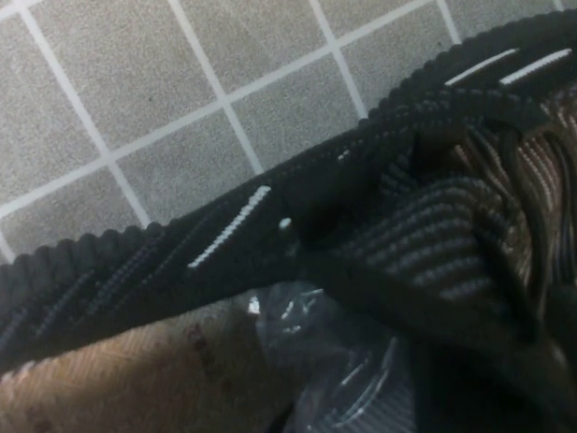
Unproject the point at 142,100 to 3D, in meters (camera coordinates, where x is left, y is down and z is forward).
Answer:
(0.044, -0.035, 0.169)

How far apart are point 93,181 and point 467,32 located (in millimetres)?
130

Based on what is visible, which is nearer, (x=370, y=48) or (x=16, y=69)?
(x=16, y=69)

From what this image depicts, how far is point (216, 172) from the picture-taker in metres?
0.177

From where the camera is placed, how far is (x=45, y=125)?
0.164 metres

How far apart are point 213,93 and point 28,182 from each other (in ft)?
0.198

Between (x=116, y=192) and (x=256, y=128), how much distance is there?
0.155 ft

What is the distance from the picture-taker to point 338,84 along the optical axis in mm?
182

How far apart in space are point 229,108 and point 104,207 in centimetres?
4.9

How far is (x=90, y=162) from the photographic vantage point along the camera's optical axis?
0.168 meters

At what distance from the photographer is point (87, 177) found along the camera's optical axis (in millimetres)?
168

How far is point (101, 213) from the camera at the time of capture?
171 mm

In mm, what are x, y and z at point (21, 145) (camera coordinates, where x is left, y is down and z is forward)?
(77, -21, 163)

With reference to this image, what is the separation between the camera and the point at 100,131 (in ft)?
0.549

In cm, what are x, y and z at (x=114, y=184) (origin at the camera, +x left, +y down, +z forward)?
(5.3, -1.0, 17.0)

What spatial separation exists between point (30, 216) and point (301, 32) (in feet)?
0.325

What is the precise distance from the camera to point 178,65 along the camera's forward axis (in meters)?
0.170

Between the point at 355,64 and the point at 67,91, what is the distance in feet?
0.290

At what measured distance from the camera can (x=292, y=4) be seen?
0.175m
